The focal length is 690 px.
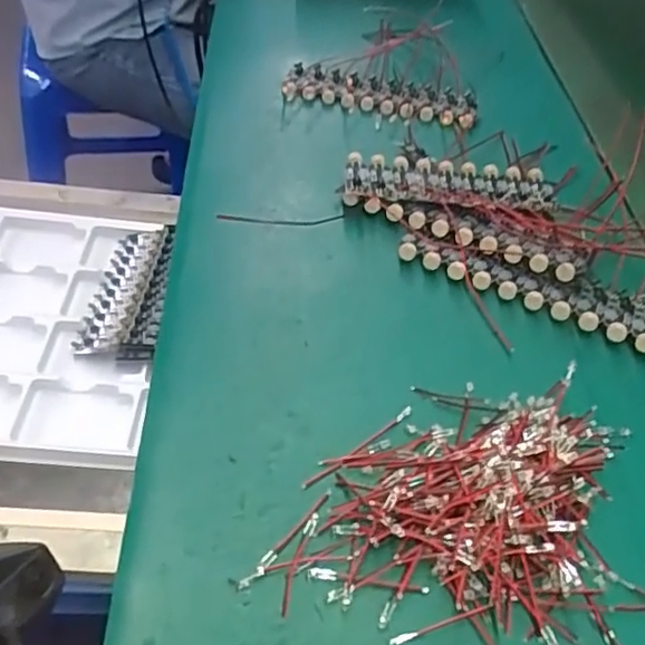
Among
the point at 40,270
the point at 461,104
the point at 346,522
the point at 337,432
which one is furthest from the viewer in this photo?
the point at 40,270

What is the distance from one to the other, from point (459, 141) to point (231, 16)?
270 millimetres

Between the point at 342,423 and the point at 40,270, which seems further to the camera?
the point at 40,270

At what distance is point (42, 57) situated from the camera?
101.3 centimetres

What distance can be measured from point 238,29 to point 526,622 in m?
0.535

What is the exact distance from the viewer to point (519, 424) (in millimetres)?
324

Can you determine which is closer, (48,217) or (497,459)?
(497,459)

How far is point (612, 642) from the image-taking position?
0.275 metres

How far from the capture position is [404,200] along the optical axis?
1.423 feet

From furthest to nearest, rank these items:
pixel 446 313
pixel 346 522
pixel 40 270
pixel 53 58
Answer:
pixel 53 58 > pixel 40 270 > pixel 446 313 > pixel 346 522

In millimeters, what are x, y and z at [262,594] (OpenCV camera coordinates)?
(-24, 111, 281)

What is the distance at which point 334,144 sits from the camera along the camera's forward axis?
520 mm

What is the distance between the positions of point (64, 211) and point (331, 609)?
55.0 centimetres

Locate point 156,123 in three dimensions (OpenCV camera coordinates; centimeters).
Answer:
(-26.2, -31.5, 108.3)

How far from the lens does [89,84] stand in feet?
3.414

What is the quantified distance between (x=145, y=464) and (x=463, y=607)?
0.503 feet

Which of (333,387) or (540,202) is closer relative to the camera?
(333,387)

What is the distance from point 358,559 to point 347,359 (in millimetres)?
113

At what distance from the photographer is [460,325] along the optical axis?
1.265 ft

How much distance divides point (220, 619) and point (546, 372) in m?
0.207

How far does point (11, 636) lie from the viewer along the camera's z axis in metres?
0.214

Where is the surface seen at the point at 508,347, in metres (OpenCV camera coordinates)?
(0.103, 0.014, 0.379)

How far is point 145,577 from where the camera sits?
0.924 ft
